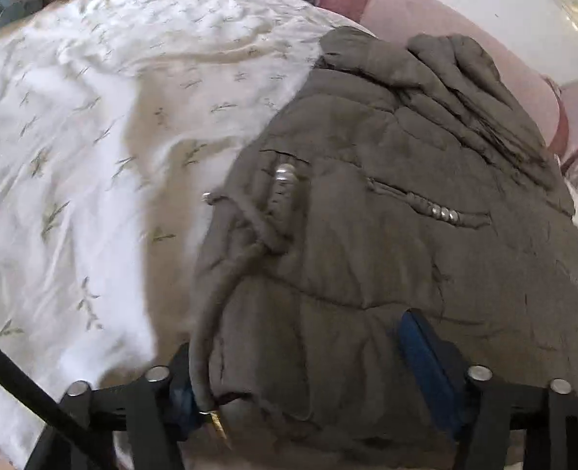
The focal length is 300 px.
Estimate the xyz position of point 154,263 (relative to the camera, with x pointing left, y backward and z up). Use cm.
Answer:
(6.0, -12.2, -1.2)

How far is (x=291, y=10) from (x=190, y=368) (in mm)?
629

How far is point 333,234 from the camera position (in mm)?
140

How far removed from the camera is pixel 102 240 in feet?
0.393

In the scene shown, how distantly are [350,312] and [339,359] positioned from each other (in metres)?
0.022

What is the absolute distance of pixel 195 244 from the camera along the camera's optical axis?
0.471ft

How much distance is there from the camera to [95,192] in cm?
13.6

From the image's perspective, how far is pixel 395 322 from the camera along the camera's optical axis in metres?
0.121

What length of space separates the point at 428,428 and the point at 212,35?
1.424 feet

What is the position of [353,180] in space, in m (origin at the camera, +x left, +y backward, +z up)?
(-0.038, -0.172, 0.032)

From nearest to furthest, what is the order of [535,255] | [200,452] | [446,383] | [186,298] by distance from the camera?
1. [446,383]
2. [200,452]
3. [186,298]
4. [535,255]

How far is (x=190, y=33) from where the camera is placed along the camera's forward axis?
0.994 feet

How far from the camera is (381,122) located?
0.241 metres

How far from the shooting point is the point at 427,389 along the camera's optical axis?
77 mm

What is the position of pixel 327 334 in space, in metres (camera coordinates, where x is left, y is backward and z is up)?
(-0.014, -0.111, -0.038)

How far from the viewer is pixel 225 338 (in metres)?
0.092

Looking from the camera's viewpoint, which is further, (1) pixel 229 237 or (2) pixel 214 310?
(1) pixel 229 237

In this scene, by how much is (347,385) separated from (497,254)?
17.2 cm

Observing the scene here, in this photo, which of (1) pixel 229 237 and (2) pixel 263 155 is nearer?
(1) pixel 229 237

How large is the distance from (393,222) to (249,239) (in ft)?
0.292

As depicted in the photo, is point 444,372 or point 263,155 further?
point 263,155

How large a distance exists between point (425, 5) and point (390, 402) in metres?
0.755

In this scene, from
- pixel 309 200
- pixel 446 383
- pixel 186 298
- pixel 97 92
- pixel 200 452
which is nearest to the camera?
pixel 446 383
